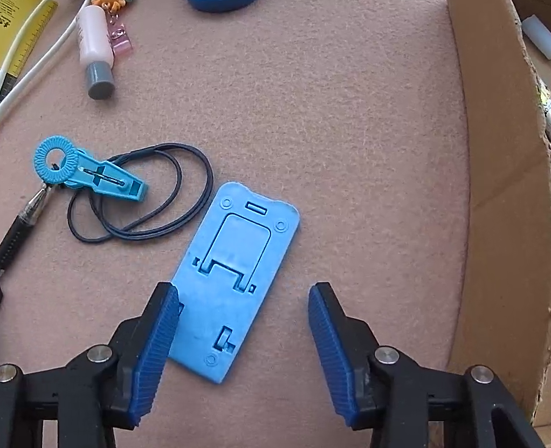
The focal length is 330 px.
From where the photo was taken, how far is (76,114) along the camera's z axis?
154 millimetres

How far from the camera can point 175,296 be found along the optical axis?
0.114 metres

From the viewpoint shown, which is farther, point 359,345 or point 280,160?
point 280,160

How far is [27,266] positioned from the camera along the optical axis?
0.137 meters

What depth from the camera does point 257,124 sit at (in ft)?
0.478

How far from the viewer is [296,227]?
0.426ft

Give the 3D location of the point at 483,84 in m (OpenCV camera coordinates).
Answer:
(0.093, -0.059, 0.116)

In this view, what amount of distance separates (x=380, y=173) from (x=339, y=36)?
0.080 metres

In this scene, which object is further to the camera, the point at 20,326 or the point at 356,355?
the point at 20,326

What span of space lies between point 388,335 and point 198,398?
0.082m

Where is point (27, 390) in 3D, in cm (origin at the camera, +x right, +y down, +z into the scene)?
(-6.1, 4.4, 5.9)

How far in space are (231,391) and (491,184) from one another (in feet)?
0.429

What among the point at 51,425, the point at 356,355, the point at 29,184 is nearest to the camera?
the point at 356,355

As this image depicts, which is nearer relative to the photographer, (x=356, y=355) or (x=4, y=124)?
(x=356, y=355)

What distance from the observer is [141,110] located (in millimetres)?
151

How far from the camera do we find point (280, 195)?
138mm

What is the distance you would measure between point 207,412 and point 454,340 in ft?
0.348

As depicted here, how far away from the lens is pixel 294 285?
0.428 feet

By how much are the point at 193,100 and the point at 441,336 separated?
15.7 centimetres

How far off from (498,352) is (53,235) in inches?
7.62

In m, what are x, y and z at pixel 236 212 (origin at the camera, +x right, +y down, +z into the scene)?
(-0.015, -0.004, 0.131)

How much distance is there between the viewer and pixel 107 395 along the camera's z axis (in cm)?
6.4

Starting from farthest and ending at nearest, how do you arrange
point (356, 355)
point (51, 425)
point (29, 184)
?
point (29, 184), point (51, 425), point (356, 355)
